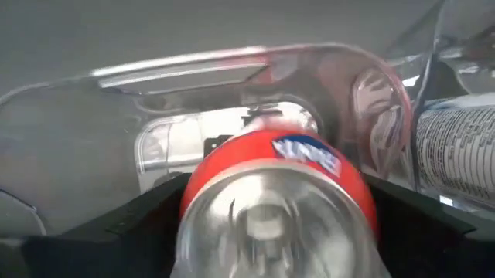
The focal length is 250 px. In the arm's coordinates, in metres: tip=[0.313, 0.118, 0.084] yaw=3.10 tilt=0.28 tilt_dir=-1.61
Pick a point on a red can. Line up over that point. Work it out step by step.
Red can: at (278, 196)
Going straight down, the gripper lands at: (272, 185)
Error right in the picture ~ -0.001 m
Error up in the picture ~ 0.005 m, ignoring height (the point only appears below the landing spot because of the viewpoint)
Picture right, in the arm's axes = (cos(yaw), sin(yaw)) = (cos(3.10), sin(3.10)) = (-0.999, 0.042)
Picture up, in the arm's axes = (-sin(yaw), cos(yaw)) = (-0.042, -0.999)
Move = error right * picture right + error up * picture up = -0.001 * (-0.999, 0.042) + 0.005 * (-0.042, -0.999) = (0.001, -0.005) m
New position = tip + move = (0.313, 0.118) + (0.001, -0.005) = (0.314, 0.113) m
Length of the move = sqrt(0.001**2 + (-0.005)**2) = 0.005 m
Lined up already (within 0.02 m)? 0.005 < 0.02, so yes
